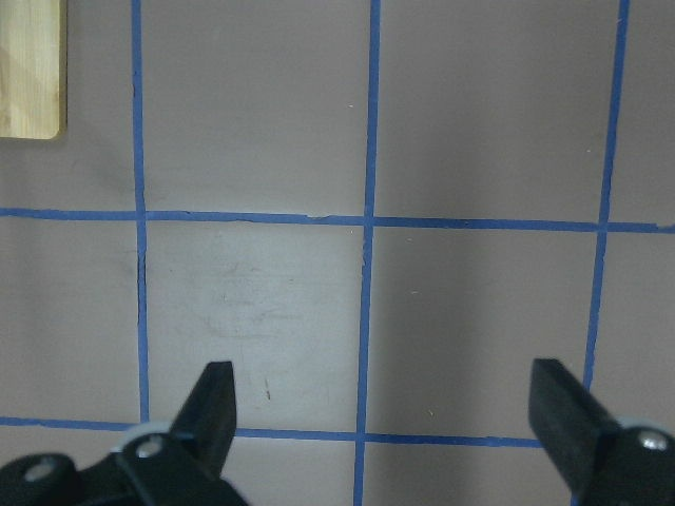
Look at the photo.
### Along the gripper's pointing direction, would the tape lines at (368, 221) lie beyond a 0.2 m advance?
yes

